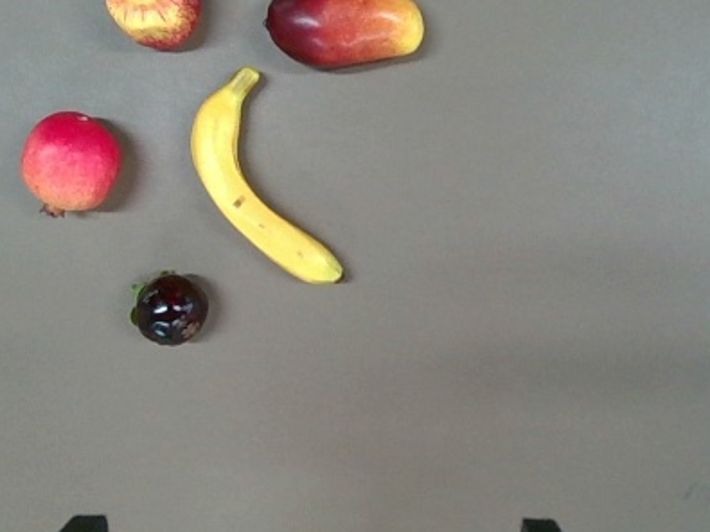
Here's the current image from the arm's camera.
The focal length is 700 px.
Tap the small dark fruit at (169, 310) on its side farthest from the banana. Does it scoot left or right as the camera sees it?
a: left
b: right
b
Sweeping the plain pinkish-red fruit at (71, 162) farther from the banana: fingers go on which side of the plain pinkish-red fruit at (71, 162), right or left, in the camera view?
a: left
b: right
b
